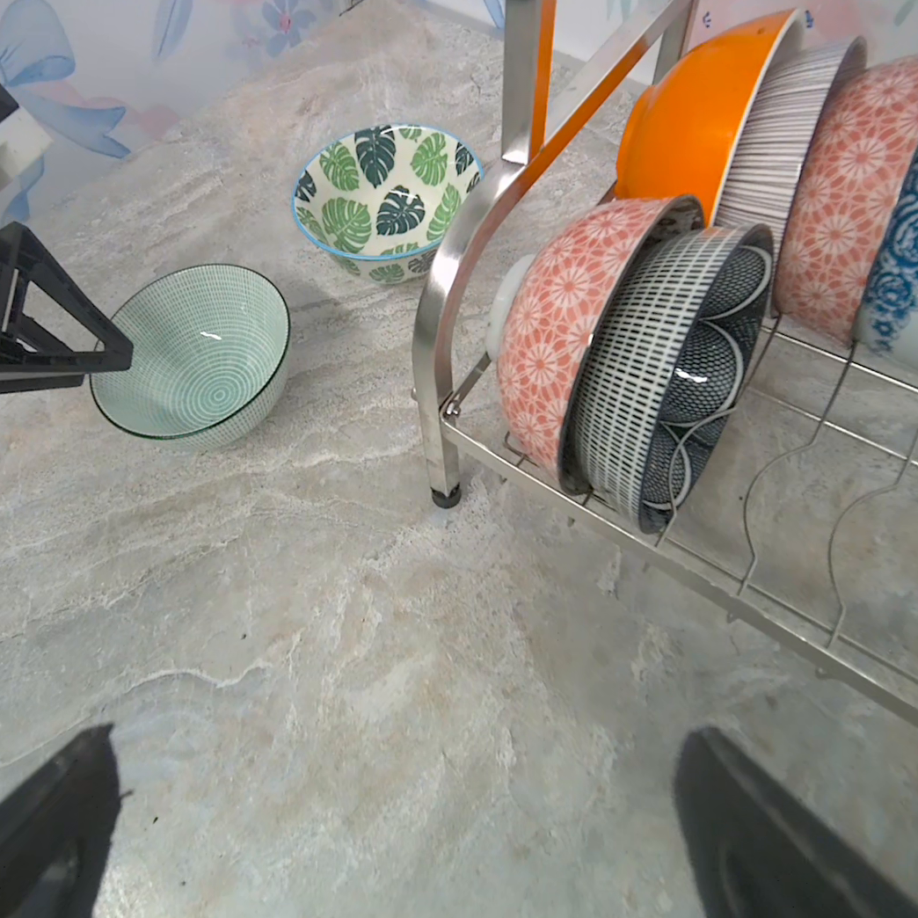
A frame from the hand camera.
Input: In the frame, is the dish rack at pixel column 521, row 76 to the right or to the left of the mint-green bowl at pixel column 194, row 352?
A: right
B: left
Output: A
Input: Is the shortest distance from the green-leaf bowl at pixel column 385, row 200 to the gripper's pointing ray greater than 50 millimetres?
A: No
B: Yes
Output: A
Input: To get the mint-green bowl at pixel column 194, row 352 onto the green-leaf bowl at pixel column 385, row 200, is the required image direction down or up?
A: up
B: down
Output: A
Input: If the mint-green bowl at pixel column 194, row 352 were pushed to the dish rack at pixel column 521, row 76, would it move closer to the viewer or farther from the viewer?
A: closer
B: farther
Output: A
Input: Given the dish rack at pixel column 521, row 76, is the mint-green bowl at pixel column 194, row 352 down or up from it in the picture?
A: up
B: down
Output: B
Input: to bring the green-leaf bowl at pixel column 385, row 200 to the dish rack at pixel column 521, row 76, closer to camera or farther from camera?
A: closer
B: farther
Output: A
